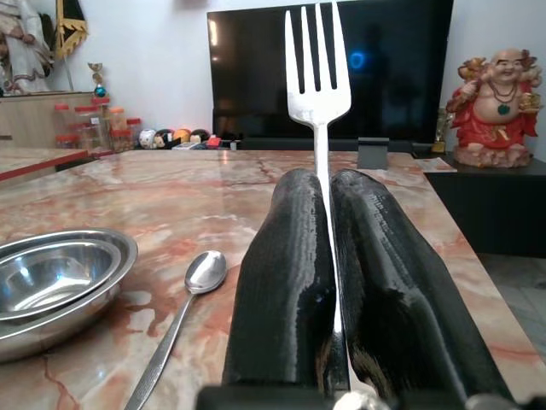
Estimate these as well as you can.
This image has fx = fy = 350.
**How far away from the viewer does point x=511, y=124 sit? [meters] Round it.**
1.39m.

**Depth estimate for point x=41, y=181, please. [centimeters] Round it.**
75cm.

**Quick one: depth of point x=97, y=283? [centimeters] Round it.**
26cm.

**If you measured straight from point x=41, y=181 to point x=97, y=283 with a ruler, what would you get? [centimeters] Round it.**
63cm.

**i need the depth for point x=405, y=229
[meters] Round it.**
0.07m.

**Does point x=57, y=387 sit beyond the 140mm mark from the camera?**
Yes.

